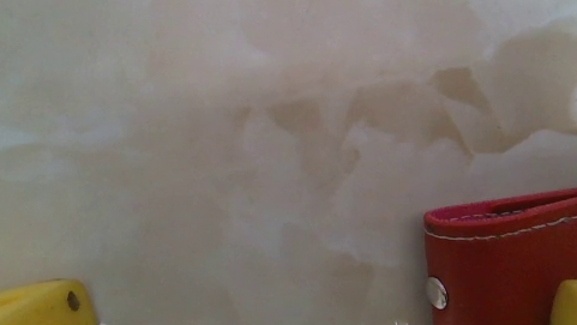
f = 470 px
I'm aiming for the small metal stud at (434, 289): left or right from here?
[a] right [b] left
[a]

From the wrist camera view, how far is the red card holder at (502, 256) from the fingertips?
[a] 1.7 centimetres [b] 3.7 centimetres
[b]

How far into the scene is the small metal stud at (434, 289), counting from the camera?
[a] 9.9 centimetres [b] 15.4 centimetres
[a]

